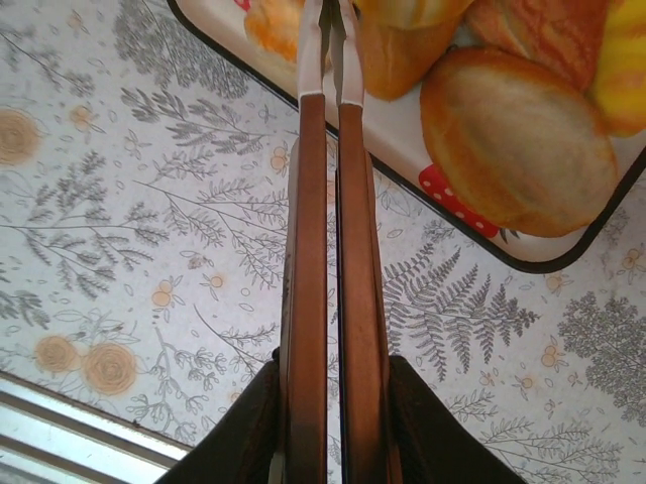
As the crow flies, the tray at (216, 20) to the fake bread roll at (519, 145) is 21.8 cm.
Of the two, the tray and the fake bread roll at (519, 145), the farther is the tray.
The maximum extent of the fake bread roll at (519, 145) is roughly 13.9 cm.
